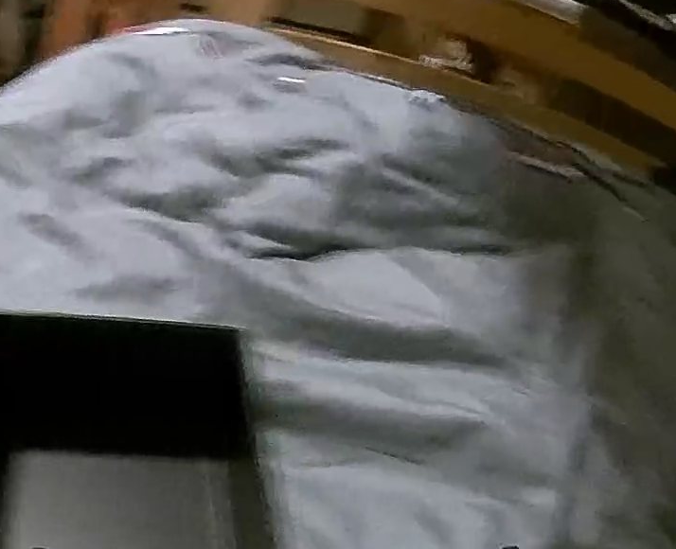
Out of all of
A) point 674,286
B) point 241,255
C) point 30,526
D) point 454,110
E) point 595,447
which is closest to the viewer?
point 30,526

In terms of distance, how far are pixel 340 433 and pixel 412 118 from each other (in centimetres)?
26.3

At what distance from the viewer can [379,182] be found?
0.410 m

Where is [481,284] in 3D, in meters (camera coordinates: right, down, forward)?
(0.100, 0.004, 0.399)

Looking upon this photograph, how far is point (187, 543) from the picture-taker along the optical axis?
0.217 metres

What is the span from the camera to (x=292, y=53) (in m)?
0.567

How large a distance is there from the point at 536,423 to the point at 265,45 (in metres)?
0.449

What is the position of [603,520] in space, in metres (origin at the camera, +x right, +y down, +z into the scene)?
(0.151, 0.127, 0.279)

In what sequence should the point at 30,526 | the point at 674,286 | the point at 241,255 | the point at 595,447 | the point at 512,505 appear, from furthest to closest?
1. the point at 674,286
2. the point at 241,255
3. the point at 595,447
4. the point at 512,505
5. the point at 30,526

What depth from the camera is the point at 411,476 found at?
0.271 metres

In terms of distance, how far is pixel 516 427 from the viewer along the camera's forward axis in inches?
11.19

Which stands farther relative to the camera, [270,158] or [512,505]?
[270,158]

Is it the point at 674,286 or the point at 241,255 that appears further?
the point at 674,286

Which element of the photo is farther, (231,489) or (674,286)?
(674,286)

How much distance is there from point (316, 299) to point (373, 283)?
1.99 inches

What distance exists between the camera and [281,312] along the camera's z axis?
1.066 feet

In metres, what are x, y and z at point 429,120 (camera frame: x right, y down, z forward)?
(0.073, -0.124, 0.450)

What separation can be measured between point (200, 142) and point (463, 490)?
29.7 centimetres

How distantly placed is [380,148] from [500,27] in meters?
0.639

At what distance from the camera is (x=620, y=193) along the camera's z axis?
2.390ft

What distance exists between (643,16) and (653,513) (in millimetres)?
1013

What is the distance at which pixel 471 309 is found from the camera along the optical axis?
0.379 m

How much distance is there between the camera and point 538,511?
264 mm
